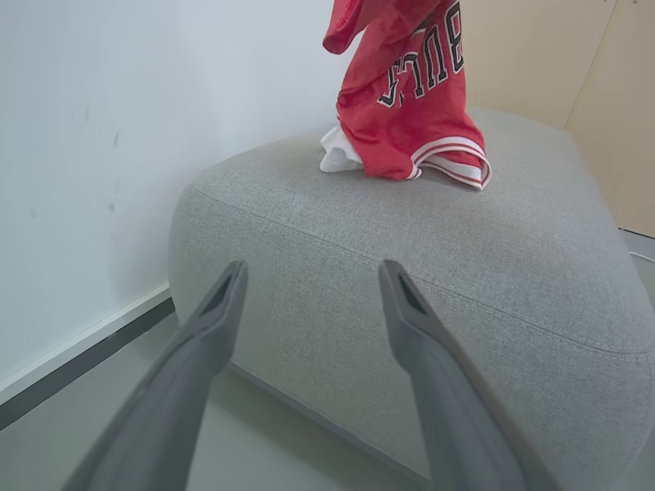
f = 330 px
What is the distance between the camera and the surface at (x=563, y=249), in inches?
12.9
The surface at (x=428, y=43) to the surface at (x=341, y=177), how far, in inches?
6.4
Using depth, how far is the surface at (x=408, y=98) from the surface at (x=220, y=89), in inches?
13.6
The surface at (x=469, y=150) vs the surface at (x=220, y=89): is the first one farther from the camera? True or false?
False.
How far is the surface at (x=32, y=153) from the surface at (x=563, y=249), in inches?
22.6
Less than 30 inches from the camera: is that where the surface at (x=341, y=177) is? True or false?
True.
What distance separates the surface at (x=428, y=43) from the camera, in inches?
13.9
